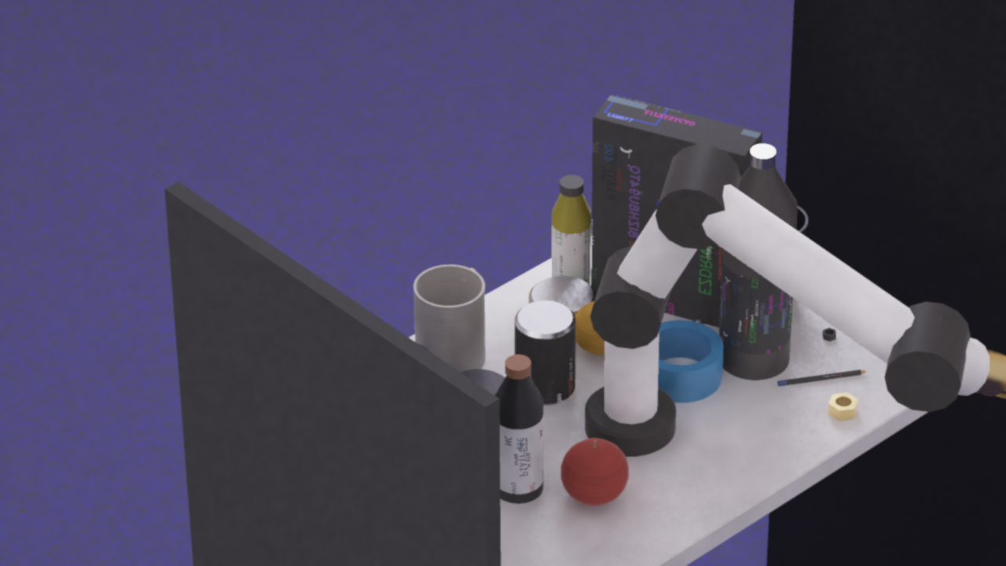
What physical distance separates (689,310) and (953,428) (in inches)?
21.83

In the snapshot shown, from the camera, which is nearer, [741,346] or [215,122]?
[741,346]

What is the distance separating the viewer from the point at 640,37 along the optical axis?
661.6 cm

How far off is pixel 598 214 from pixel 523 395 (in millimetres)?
407

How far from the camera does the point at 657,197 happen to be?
4469mm

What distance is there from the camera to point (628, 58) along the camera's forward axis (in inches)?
258.26

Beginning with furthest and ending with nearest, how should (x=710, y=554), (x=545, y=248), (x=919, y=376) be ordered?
(x=545, y=248), (x=710, y=554), (x=919, y=376)

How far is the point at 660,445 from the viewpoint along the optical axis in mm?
4344

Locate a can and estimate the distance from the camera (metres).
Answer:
[548,347], 4.364 metres

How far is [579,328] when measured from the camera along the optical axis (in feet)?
14.672

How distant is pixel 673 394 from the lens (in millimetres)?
4417

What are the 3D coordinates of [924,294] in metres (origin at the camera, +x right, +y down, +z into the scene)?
(0.562, 0.015, 4.850)

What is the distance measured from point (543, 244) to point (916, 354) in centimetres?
219.6

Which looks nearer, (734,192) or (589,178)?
(734,192)

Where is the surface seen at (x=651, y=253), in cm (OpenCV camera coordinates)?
(17.1, -3.4, 418.4)

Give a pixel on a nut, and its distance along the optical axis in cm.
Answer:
(842,406), 438.9 cm

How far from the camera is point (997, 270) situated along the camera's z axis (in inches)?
185.73

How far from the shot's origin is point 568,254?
4.567m

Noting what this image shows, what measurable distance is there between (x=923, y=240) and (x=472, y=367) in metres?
0.702
